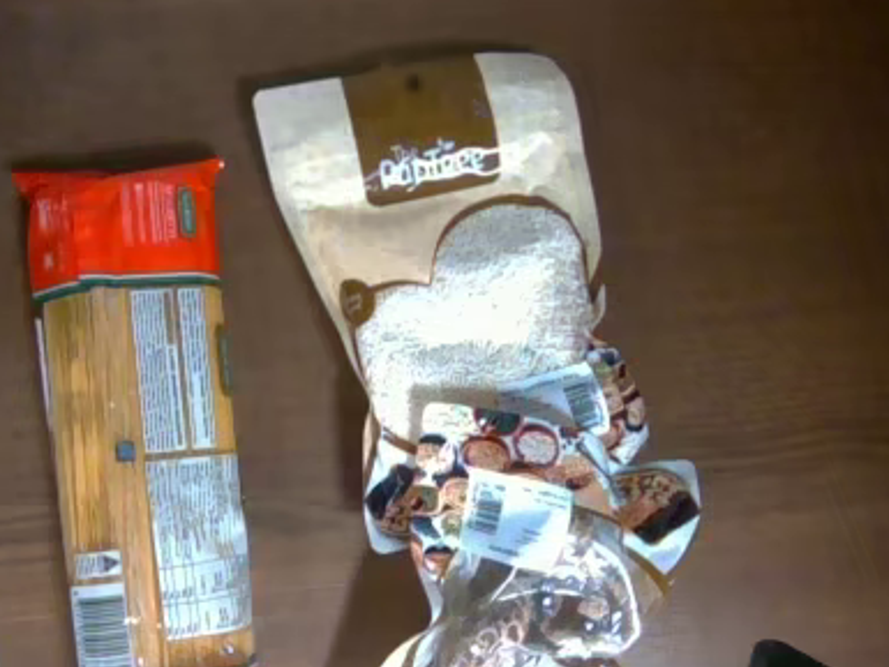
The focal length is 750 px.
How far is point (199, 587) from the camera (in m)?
0.33
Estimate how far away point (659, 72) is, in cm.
41.5
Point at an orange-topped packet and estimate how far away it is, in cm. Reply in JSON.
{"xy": [121, 229], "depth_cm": 34.0}
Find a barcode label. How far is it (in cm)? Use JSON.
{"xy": [100, 631], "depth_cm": 33.0}
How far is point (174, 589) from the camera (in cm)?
33.2
